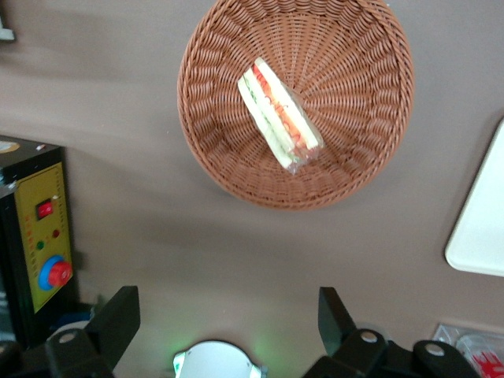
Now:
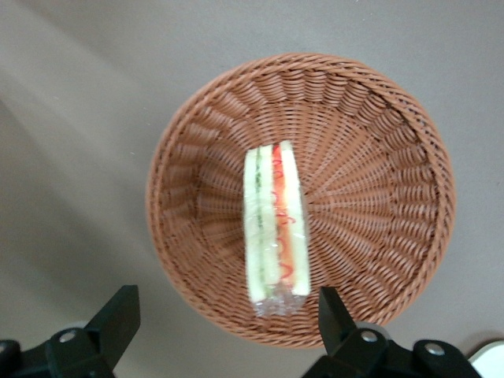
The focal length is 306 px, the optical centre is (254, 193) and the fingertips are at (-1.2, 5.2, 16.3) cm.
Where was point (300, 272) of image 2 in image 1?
[305, 133]
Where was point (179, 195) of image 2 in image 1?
[212, 140]
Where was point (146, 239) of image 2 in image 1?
[209, 182]
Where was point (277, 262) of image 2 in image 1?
[288, 136]
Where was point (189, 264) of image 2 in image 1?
[244, 181]
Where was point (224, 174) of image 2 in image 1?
[232, 108]
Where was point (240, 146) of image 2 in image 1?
[232, 82]
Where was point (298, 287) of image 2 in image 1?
[309, 143]
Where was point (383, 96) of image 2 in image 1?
out of view
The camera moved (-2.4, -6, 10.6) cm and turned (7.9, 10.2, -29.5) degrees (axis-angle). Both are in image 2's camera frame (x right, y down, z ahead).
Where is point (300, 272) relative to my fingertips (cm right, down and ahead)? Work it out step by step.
Match in image 1: (305, 133)
Lens distortion: small
Without the rotation = (305, 133) rotated by (-7.9, -10.2, 29.5) degrees = (264, 193)
Shift in y = 193 - 272 = -79 px
Pixels from centre = 193 - 193 = 0 px
Depth = (focal length × move down - pixels from centre × move ahead) / shift = (306 × (-6) - 0 × 10.6) / (-79) = (-1836 - 0) / (-79) = -1836 / (-79) = 23.2 cm
Right of the camera = (x - centre x) × depth / focal length = (300 - 254) × 23.2 / 306 = 3.5 cm
Down from the camera = (y - centre y) × depth / focal length = (272 - 193) × 23.2 / 306 = 6.0 cm
Offset = (right, down, depth) - fingertips = (3.5, 6.0, 23.2) - (-1.2, 5.2, 16.3) = (4.7, 0.8, 6.9) cm
Would the fingertips close on that exact spot? no
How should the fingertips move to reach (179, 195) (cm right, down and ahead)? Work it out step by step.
Match in image 1: (212, 140)
Lens distortion: small
Without the rotation = (212, 140) rotated by (-7.9, -10.2, 29.5) degrees = (180, 152)
Shift in y = 152 - 195 = -43 px
Pixels from centre = 152 - 193 = -41 px
Depth = (focal length × move down - pixels from centre × move ahead) / shift = (306 × (-6) - (-41) × 10.6) / (-43) = (-1836 - (-434.6)) / (-43) = -1401.4 / (-43) = 32.6 cm
Right of the camera = (x - centre x) × depth / focal length = (179 - 254) × 32.6 / 306 = -8.0 cm
Down from the camera = (y - centre y) × depth / focal length = (195 - 193) × 32.6 / 306 = 0.2 cm
Offset = (right, down, depth) - fingertips = (-8.0, 0.2, 32.6) - (-1.2, 5.2, 16.3) = (-6.8, -5.0, 16.3) cm
Would the fingertips close on that exact spot? no
